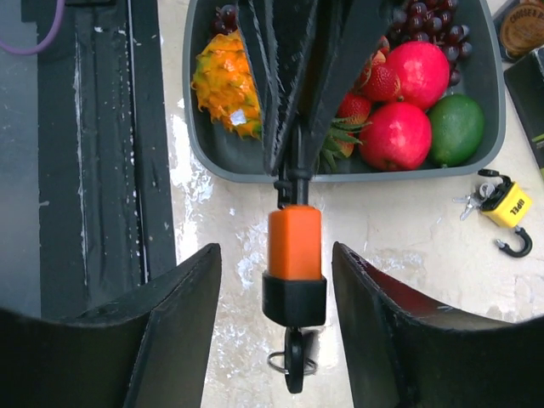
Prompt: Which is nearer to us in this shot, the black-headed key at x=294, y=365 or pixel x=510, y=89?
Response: the black-headed key at x=294, y=365

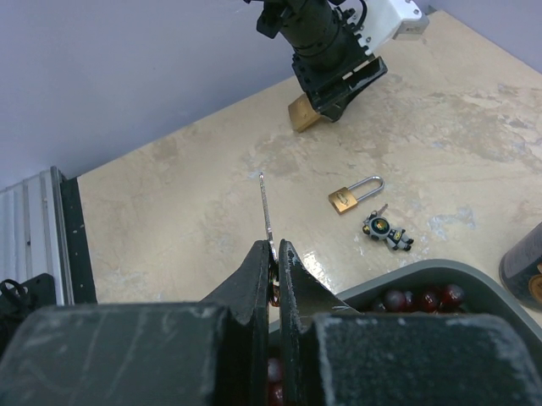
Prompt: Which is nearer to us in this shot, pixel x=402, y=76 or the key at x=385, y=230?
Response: the key at x=385, y=230

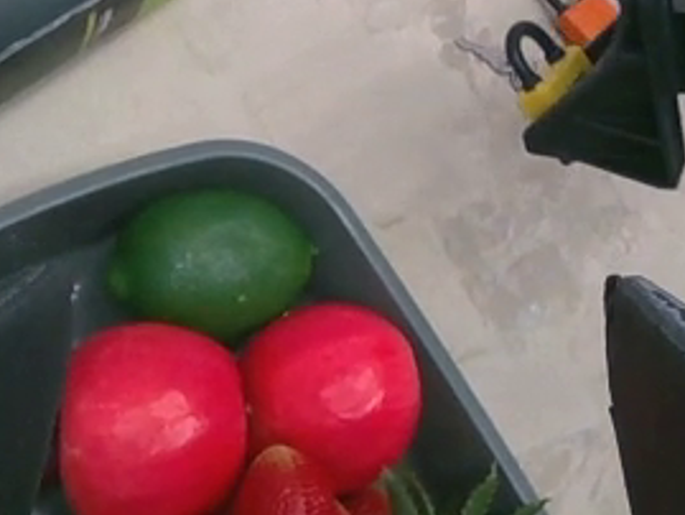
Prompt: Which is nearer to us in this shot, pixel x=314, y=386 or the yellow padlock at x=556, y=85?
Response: pixel x=314, y=386

